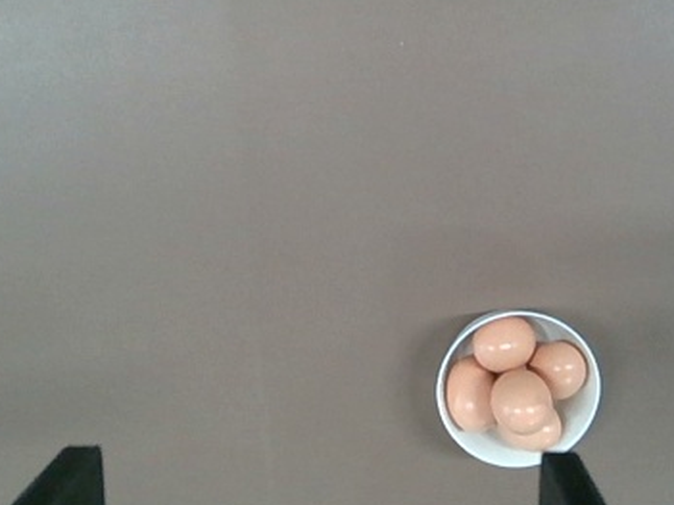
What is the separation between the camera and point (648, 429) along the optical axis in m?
0.587

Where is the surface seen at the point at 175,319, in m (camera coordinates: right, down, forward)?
(-0.124, 0.051, 0.590)

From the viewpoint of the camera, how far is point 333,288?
577 mm

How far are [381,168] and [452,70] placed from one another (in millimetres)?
89

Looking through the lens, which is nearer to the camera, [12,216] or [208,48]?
[208,48]

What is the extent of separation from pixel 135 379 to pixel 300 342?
5.29 inches

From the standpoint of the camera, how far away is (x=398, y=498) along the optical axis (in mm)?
612

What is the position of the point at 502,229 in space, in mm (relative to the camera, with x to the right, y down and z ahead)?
(126, -18, 559)

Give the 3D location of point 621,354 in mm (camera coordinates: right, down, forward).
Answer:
(222, 79, 575)

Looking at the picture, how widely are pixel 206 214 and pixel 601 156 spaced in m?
0.301

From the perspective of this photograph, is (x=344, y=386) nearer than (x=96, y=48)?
No

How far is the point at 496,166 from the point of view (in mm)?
549

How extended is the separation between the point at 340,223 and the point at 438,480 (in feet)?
0.733

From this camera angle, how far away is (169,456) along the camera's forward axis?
0.615 meters

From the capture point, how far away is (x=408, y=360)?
0.586 metres

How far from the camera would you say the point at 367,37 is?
21.02 inches

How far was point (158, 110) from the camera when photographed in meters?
0.554

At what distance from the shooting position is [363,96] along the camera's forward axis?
54.4cm

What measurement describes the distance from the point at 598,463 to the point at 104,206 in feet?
1.432

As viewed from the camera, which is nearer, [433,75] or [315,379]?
[433,75]

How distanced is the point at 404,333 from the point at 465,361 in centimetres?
5.5
